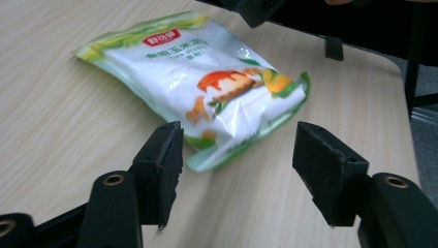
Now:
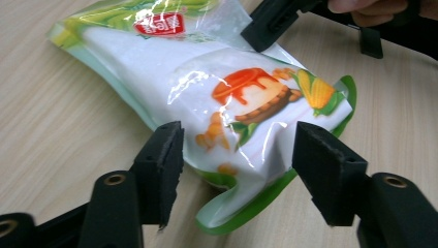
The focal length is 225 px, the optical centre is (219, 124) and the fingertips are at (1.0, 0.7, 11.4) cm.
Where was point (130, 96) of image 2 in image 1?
[140, 92]
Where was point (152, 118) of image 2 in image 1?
[155, 106]
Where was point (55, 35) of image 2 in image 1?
[82, 53]
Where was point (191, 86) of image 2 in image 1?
[182, 81]
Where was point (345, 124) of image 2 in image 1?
[300, 106]
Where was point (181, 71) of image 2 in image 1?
[175, 73]
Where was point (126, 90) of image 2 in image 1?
[137, 88]
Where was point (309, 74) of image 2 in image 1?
[273, 72]
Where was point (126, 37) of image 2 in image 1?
[136, 52]
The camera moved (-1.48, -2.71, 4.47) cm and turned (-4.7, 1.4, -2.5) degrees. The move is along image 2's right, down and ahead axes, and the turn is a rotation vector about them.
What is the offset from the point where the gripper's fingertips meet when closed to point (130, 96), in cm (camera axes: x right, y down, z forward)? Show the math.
Same point in image 1: (140, 92)
Lens distortion: small
Corrected for the turn = (140, 92) rotated by (4.7, -1.4, 2.5) degrees = (134, 69)
Parallax in y = 69 - 96 = -27 px
Pixels from centre = 69 - 124 = -55 px
Depth = (focal length × move down - pixels from centre × move ahead) / parallax = (225 × (-2.71) - (-55) × 4.47) / (-27) = (-609.75 - (-245.85)) / (-27) = -363.9 / (-27) = 13.5 cm
Right of the camera = (x - centre x) × depth / focal length = (130 - 219) × 13.5 / 225 = -5.3 cm
Down from the camera = (y - centre y) × depth / focal length = (96 - 124) × 13.5 / 225 = -1.7 cm
From the fingertips = (right, down, depth) - fingertips = (-5.3, -1.7, 13.5) - (1.0, 0.7, 11.4) = (-6.3, -2.4, 2.1) cm
Between the fingers? no
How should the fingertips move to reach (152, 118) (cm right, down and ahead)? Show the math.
Same point in image 1: (155, 106)
Lens distortion: small
Corrected for the turn = (155, 106) rotated by (4.7, -1.4, 2.5) degrees = (150, 84)
Parallax in y = 84 - 118 = -34 px
Pixels from centre = 84 - 124 = -40 px
Depth = (focal length × move down - pixels from centre × move ahead) / parallax = (225 × (-2.71) - (-40) × 4.47) / (-34) = (-609.75 - (-178.8)) / (-34) = -430.95 / (-34) = 12.7 cm
Right of the camera = (x - centre x) × depth / focal length = (152 - 219) × 12.7 / 225 = -3.8 cm
Down from the camera = (y - centre y) × depth / focal length = (118 - 124) × 12.7 / 225 = -0.3 cm
From the fingertips = (right, down, depth) - fingertips = (-3.8, -0.3, 12.7) - (1.0, 0.7, 11.4) = (-4.8, -1.0, 1.3) cm
Between the fingers? no
